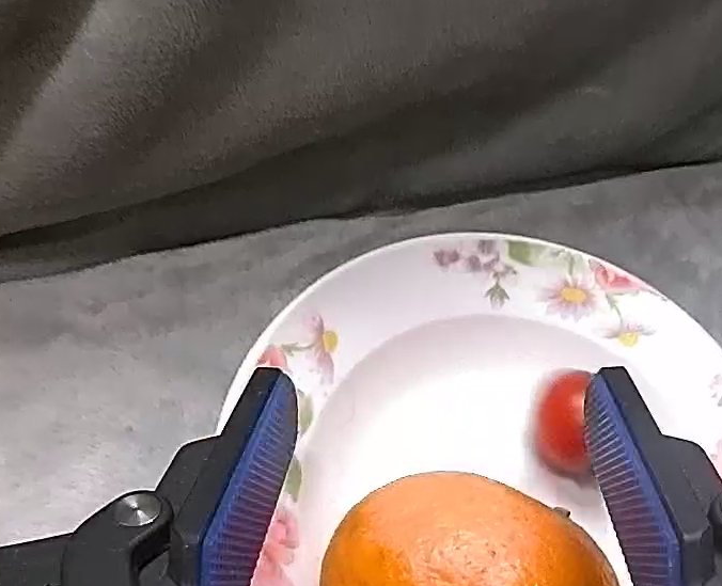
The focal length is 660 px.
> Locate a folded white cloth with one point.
I can't tell, because I don't see any folded white cloth.
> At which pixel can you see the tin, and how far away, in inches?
I can't tell, because I don't see any tin.
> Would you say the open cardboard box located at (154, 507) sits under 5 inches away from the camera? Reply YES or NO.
There isn't an open cardboard box in this view.
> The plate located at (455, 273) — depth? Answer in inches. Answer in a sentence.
I'd estimate 8.6 inches.
